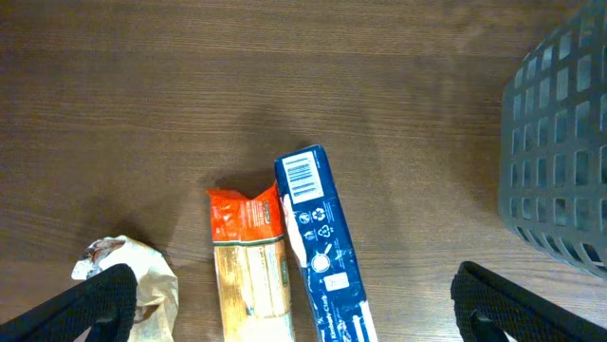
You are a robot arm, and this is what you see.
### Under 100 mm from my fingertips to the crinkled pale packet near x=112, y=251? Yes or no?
No.

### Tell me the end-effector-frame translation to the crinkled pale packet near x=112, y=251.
It's 20.4 cm left, 14.7 cm down and 18.4 cm forward in the gripper's frame.

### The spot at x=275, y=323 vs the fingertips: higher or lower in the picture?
In the picture, the spot at x=275, y=323 appears lower than the fingertips.

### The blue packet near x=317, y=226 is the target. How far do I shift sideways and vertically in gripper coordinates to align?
To line the gripper up with the blue packet near x=317, y=226 in its own frame, it should move 1.3 cm right and 10.6 cm down.

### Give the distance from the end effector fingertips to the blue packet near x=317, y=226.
That's about 20.3 cm.

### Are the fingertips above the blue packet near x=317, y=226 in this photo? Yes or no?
No.

